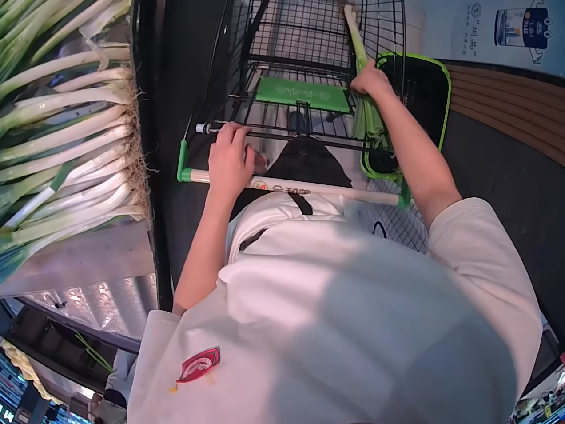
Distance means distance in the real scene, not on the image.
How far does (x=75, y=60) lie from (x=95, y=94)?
92mm

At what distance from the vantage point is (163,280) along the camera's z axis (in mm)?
757

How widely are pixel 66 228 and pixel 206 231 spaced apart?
0.373 meters

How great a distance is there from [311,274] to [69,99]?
568 millimetres

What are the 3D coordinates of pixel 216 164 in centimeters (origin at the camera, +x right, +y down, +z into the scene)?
(-13.0, -9.2, 52.2)

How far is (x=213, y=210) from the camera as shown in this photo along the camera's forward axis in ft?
1.652

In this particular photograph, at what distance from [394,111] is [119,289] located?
35.88 inches

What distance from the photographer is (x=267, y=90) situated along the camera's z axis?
72.1 centimetres

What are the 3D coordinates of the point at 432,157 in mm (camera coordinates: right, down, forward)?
(261, -90, 413)

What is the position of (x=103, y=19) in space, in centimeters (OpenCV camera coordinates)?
(-37.6, -40.4, 37.3)

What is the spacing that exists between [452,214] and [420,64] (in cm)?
107.6

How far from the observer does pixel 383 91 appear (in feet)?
1.544

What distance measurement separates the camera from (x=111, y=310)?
2.534ft

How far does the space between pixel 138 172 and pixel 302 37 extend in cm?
74.3

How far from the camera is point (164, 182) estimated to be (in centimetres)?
66.4

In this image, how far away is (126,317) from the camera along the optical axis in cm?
81.2

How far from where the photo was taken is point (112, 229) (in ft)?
2.089

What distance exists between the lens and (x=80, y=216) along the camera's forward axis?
1.690 ft
